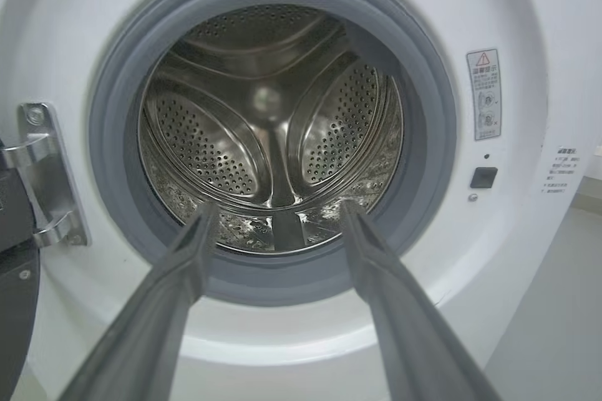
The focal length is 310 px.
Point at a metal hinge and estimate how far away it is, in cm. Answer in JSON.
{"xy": [35, 157], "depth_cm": 24.6}
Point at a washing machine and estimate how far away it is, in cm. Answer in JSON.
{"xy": [110, 101], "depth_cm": 25.4}
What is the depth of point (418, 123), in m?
0.292
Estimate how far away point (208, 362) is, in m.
0.381
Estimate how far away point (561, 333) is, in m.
0.705
